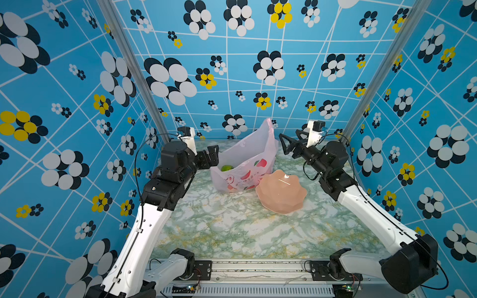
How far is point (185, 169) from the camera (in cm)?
51.8
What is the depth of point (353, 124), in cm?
113.6
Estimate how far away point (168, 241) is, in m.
0.834
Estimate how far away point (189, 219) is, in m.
0.901
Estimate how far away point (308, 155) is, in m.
0.625
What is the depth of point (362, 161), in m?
1.076
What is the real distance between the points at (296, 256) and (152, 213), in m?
0.646
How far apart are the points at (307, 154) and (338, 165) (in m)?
0.115
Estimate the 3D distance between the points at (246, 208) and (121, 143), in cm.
65.8
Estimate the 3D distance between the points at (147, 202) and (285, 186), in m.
0.725
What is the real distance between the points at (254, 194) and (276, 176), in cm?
15.7
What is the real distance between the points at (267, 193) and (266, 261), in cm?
31.1
